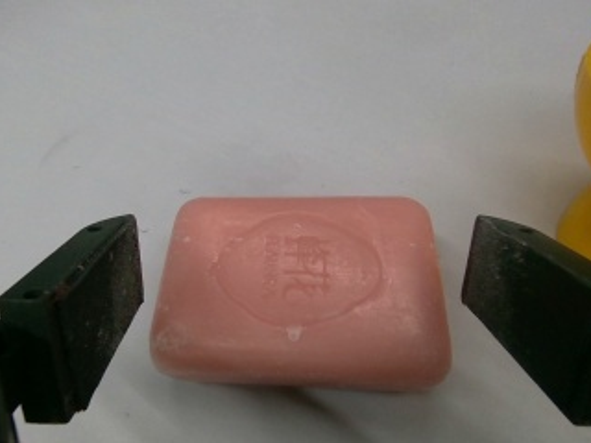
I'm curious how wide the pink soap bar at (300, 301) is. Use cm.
5.2 centimeters
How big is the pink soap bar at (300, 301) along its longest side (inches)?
3.0 inches
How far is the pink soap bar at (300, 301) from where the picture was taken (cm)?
10.4 centimeters
